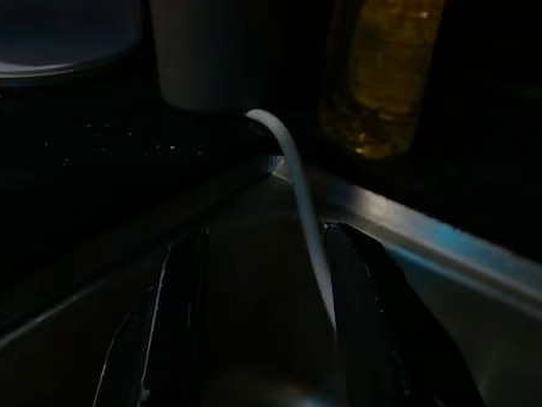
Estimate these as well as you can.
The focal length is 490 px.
1. Depth to the surface at (x=396, y=163), please. [cm]
36.9 centimeters.
2. From the camera's point of view, is the surface at (x=412, y=200) or the surface at (x=275, y=396) farther away?
The surface at (x=275, y=396).
3. What's the camera's distance to the surface at (x=111, y=244), in cm?
30.1 centimeters.
